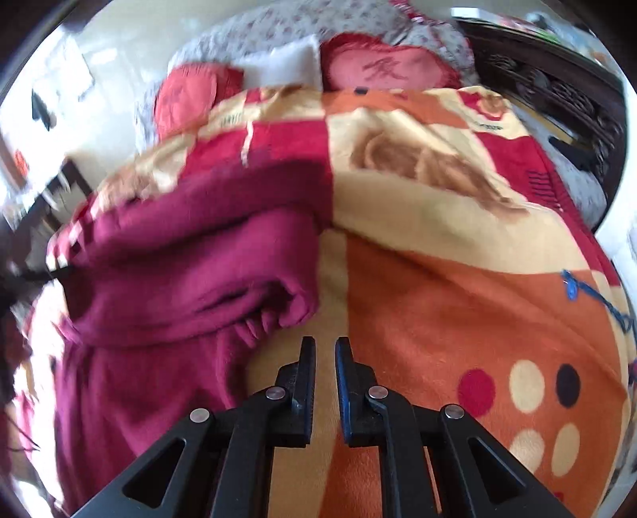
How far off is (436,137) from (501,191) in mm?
117

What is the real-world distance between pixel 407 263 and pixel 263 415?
0.490 feet

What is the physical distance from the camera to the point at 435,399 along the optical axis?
0.13 meters

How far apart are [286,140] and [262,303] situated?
0.27 m

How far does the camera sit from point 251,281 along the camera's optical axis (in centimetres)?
12.9

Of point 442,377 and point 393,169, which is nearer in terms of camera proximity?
point 442,377

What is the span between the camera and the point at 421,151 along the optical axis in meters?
0.27

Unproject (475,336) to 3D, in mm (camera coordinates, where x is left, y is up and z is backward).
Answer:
(-109, -38, -145)

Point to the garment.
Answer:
(191, 271)

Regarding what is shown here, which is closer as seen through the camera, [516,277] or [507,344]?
[507,344]

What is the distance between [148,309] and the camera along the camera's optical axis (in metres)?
0.14

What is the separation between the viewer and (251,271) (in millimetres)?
128

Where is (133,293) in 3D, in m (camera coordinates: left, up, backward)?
(0.129, -0.008, -0.134)

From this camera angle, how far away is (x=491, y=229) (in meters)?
0.17

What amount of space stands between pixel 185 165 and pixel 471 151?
0.46m

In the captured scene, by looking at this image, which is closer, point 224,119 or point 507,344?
point 507,344

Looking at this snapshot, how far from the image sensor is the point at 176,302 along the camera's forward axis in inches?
5.44

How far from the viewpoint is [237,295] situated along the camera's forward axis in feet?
0.45
